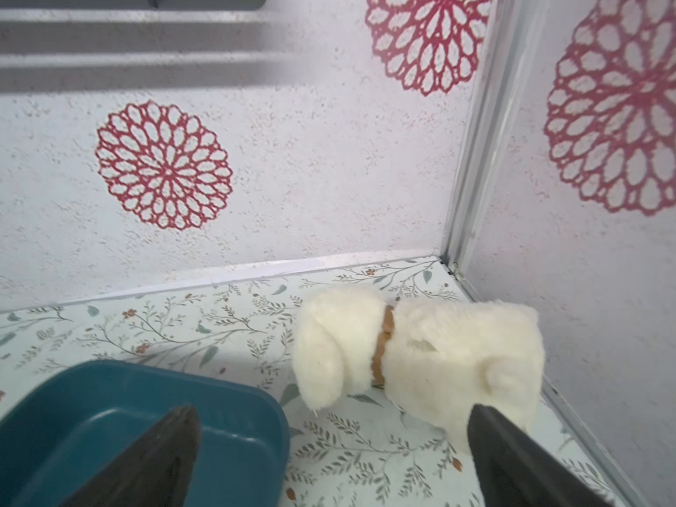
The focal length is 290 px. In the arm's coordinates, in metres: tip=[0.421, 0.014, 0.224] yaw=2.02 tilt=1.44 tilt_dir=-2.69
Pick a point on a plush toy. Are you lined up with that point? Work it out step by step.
Plush toy: at (438, 351)
Spot straight below the gripper: below the image
Offset right in the image ≈ 0.078 m
Offset up in the image ≈ 0.104 m
Image right, in the arm's axes = (cos(yaw), sin(yaw)) = (cos(2.02), sin(2.02)) = (-0.434, 0.901)
Image up, in the arm's axes = (-sin(yaw), cos(yaw)) = (-0.901, -0.434)
Move = offset right × image right + offset up × image up = 0.078 × (-0.434, 0.901) + 0.104 × (-0.901, -0.434) = (-0.128, 0.025) m
Goal = tip + move = (0.421, 0.014) + (-0.128, 0.025) = (0.293, 0.039) m
Distance to move = √((-0.128)² + 0.025²) = 0.130 m
Lined up (within 0.02 m)? 0.130 ≥ 0.02, so no
